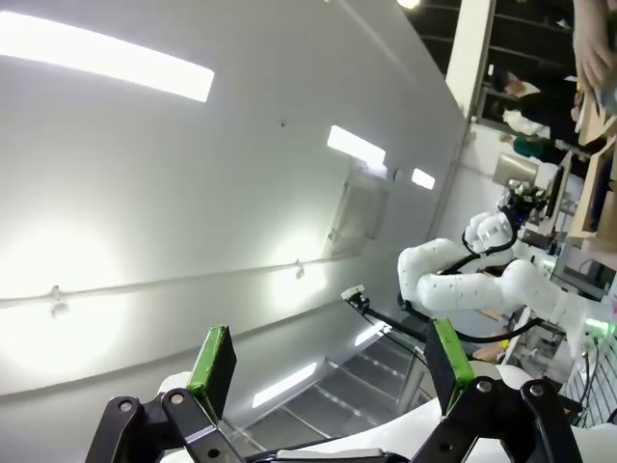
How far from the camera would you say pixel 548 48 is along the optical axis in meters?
3.651

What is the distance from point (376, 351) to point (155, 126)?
4.268 m

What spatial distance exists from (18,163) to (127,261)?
2.637 ft

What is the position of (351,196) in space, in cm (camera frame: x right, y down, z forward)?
(39.8, -38.8, 318.8)

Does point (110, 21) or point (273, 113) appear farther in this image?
point (273, 113)

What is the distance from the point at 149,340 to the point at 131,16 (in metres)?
1.828

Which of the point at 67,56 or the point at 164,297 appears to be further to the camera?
the point at 164,297

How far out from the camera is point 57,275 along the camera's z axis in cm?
138.7

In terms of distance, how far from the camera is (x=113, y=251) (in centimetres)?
162.0

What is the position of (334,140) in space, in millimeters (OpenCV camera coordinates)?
(206, -774, 2694)

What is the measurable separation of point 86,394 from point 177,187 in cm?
139.6

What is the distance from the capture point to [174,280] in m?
2.011

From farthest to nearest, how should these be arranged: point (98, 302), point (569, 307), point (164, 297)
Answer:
point (164, 297), point (98, 302), point (569, 307)

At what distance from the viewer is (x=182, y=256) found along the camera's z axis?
2007 millimetres

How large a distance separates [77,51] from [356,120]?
2.212 meters

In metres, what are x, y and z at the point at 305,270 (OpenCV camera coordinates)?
(-0.024, 0.276, 3.042)

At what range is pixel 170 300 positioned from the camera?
6.728 feet

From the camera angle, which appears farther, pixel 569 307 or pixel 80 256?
pixel 80 256

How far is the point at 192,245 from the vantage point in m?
2.042

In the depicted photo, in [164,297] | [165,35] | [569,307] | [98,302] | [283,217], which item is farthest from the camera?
[283,217]

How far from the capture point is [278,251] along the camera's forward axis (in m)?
2.684

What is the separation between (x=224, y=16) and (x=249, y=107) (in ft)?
1.883

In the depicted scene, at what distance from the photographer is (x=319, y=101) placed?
2.417 m
